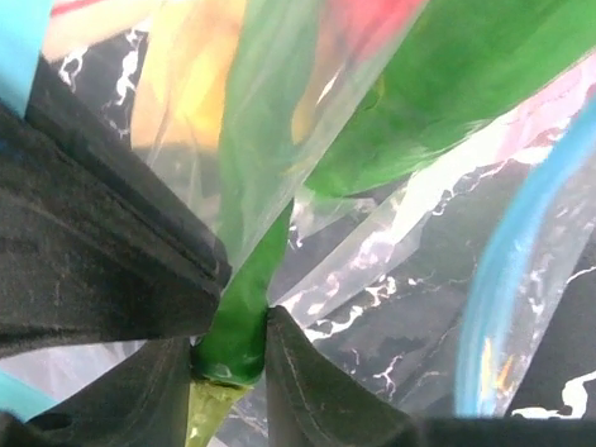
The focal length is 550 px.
Between pixel (504, 399) and pixel (17, 20), what's closest to the camera?
Pixel (17, 20).

For this photo, is pixel (537, 214) or pixel (473, 338) closer to the camera?
Pixel (537, 214).

How far does pixel (535, 285) lie from the point of view of this shot? No need to be exact.
0.29 m.

How far does pixel (473, 338) sit from pixel (537, 214)? No need to be exact.
0.08 m.

How far away from the viewer does pixel (406, 243) sit? No need to be exact.
0.30 m.

